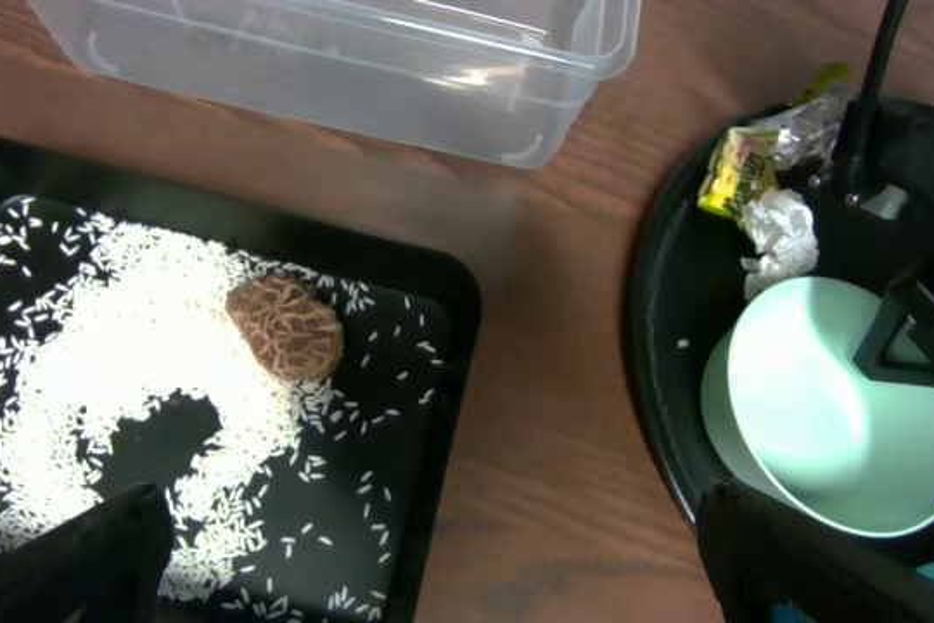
Scanning this image right to left, as in Arabic, would you reach the yellow wrapper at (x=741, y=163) after or before the centre?
A: before
B: after
A
Would it be wrong to say the yellow wrapper is in the left half of the picture?
A: yes
B: no
A
